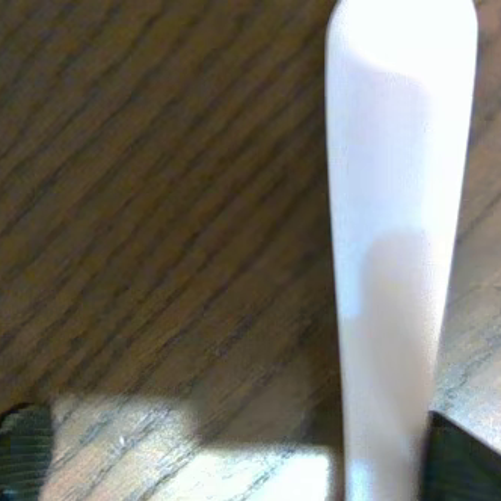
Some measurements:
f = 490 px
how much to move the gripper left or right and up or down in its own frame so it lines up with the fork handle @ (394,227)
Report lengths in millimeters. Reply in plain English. To center the fork handle @ (394,227) on the tool axis, the gripper moves 29 millimeters right and 44 millimeters up.
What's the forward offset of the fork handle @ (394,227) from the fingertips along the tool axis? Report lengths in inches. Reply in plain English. In the pointing direction, the distance still to close between the jaws and the fork handle @ (394,227) is 0.2 inches.
